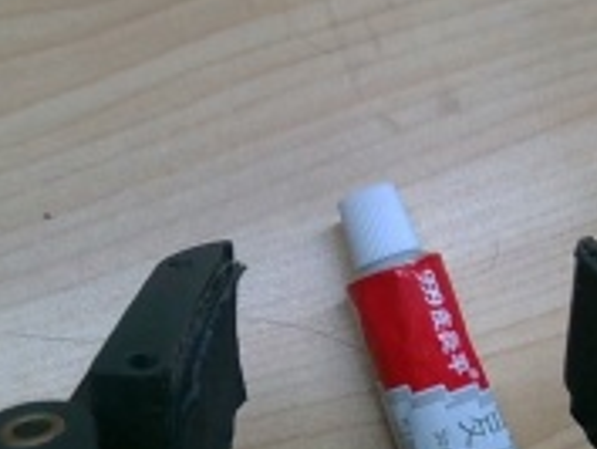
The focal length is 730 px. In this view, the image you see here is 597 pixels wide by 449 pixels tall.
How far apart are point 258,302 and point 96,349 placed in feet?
0.12

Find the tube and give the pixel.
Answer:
(440, 443)

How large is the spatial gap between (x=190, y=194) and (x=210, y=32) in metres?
0.04

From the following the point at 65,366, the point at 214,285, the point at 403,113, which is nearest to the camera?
the point at 214,285

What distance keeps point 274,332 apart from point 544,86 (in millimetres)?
93

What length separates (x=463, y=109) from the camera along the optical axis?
18.3 centimetres

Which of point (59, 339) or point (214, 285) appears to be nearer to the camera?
point (214, 285)

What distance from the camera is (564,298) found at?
170 mm

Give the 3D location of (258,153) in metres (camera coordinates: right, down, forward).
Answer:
(-0.009, -0.017, 0.176)

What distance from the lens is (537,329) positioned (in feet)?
0.55

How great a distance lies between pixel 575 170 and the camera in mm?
180

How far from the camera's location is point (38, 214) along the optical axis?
0.17m

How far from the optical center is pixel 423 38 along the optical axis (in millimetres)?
188

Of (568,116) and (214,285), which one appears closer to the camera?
(214,285)

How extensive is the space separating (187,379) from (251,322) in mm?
88

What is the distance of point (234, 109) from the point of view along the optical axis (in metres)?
0.18

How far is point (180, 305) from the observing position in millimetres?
85

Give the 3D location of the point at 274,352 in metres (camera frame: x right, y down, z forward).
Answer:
(-0.005, 0.029, 0.162)
